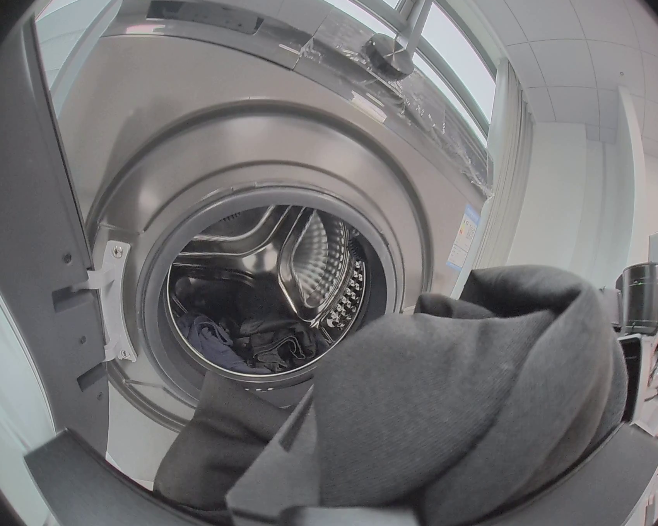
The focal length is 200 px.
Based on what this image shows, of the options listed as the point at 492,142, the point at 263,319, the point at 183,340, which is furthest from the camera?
the point at 492,142

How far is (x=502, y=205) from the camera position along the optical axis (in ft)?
4.444

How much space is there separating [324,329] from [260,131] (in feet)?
1.105

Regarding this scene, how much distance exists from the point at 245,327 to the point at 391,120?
38.1cm

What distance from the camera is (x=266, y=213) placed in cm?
43.8

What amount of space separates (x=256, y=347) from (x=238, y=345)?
44mm

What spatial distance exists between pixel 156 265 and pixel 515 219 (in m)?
2.643

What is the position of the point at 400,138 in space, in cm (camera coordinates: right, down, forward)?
(7.8, -14.0, 19.5)

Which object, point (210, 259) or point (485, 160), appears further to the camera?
point (210, 259)

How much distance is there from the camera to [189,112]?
4.70 inches

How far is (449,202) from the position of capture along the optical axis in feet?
0.846

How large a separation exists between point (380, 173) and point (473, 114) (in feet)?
6.515

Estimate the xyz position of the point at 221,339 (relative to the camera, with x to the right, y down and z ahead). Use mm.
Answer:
(-202, 140, 336)

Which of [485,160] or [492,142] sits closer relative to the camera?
[485,160]

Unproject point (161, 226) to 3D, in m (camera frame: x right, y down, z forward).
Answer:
(-0.142, -0.032, 0.142)

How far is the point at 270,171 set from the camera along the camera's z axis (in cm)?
16.8

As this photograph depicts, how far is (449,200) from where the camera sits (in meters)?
0.257

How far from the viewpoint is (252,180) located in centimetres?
16.3

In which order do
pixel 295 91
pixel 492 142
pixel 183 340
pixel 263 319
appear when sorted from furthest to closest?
pixel 492 142 → pixel 263 319 → pixel 183 340 → pixel 295 91

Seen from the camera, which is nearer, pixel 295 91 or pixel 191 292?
pixel 295 91

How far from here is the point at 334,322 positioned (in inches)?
14.89

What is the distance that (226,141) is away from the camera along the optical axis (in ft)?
0.470

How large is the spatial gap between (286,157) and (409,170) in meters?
0.140
